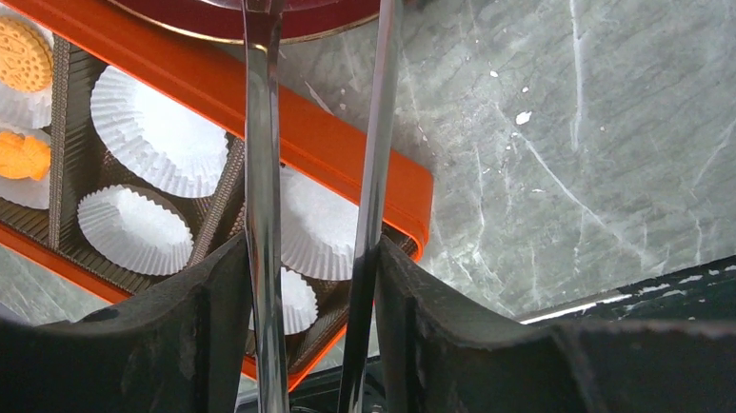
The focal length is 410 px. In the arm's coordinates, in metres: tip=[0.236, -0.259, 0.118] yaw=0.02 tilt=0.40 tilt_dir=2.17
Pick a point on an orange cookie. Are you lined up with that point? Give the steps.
Orange cookie: at (13, 50)
Spot straight below the gripper: (360, 133)
Gap right in the image ≈ -0.220 m
Gap up in the image ≈ 0.033 m
Image right, in the arm's axes = (cos(yaw), sin(yaw)) = (cos(0.02), sin(0.02)) = (1.000, 0.020)
Image up, in the arm's axes = (-sin(yaw), cos(yaw)) = (-0.020, 1.000)
Move = gap right · image right + gap up · image up = -0.220 · (1.000, 0.020) + 0.033 · (-0.020, 1.000) = (-0.221, 0.029) m
Target = tip + move = (0.236, -0.259) + (-0.221, 0.029) = (0.015, -0.230) m
Distance to move = √((-0.221)² + 0.029²) = 0.223 m
Lined up (within 0.02 m)? 0.223 ≥ 0.02, so no
